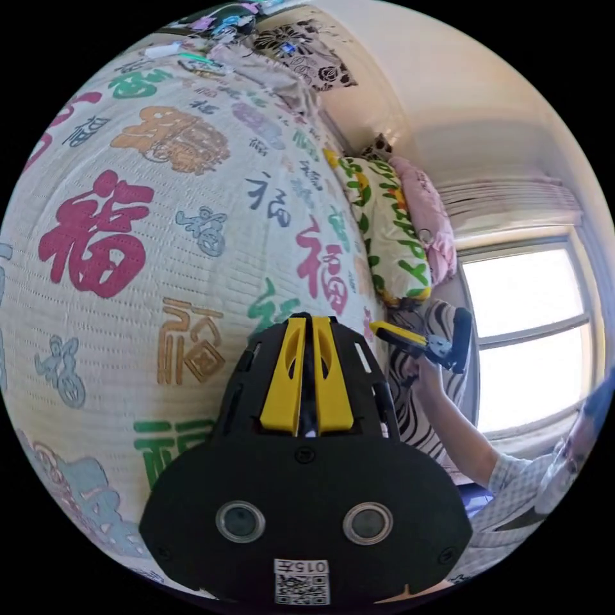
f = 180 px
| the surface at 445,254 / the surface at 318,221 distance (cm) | 85.6 |
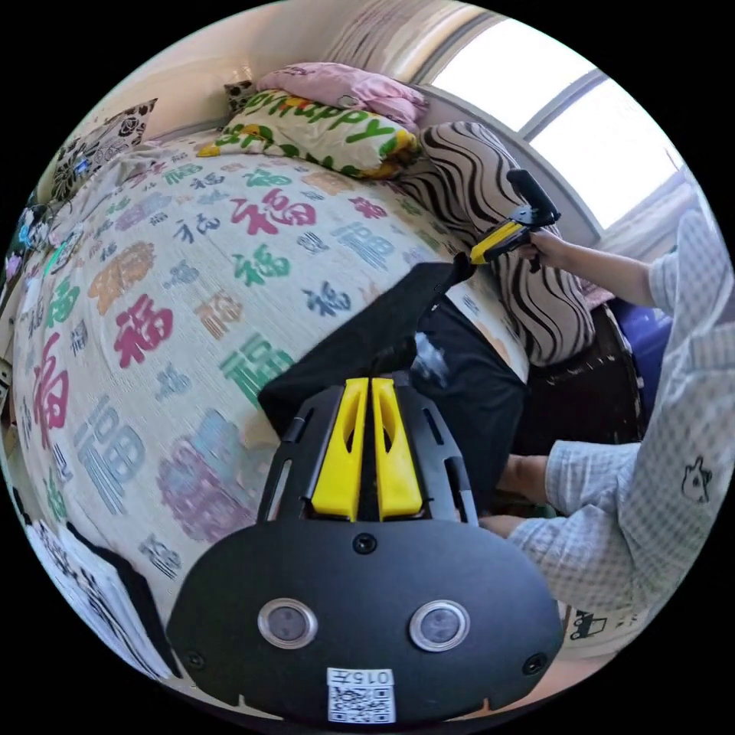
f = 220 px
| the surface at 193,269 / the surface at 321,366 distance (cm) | 32.5 |
